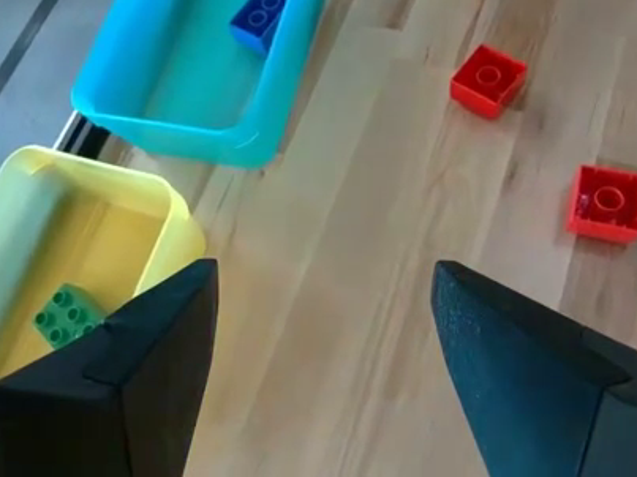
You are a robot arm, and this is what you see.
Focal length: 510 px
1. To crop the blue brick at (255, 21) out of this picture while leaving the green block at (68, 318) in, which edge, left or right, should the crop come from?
Right.
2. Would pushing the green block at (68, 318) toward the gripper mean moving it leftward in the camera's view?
No.
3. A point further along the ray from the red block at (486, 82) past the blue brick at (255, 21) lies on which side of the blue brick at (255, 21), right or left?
Left.
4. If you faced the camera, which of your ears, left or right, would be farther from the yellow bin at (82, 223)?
Left.
